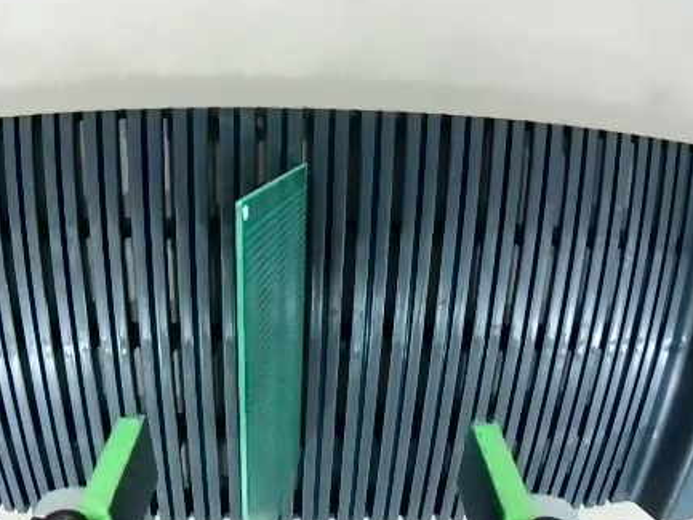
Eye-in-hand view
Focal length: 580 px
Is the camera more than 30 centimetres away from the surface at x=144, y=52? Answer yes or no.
no

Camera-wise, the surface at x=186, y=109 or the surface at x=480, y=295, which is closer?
It looks like the surface at x=186, y=109 is nearer.

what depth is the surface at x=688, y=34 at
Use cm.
About 21.4 centimetres from the camera.

